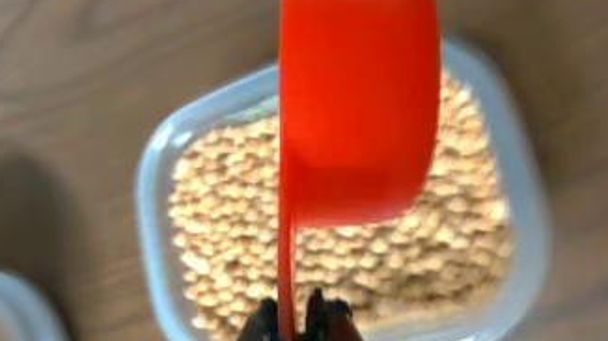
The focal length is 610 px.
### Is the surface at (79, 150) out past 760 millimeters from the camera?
No.

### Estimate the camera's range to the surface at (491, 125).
About 19.7 centimeters.

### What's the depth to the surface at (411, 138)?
About 10.6 centimeters.

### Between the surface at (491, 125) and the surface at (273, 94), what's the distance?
About 8.7 centimeters.

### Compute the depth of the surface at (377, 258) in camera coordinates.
About 23.2 centimeters.

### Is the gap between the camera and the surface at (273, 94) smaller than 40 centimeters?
Yes.

